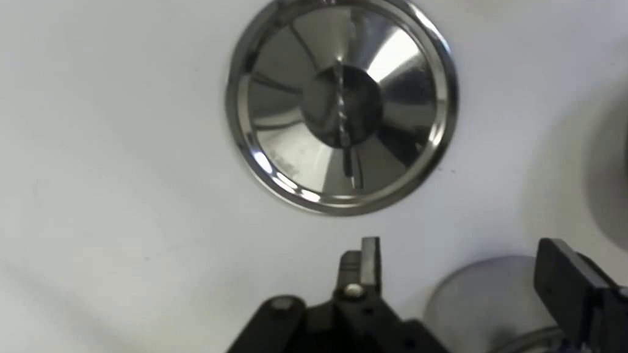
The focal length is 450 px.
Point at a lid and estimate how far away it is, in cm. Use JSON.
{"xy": [342, 87], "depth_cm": 19.2}
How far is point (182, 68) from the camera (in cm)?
18.8
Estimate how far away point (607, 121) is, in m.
0.202
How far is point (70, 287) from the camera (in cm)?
22.0
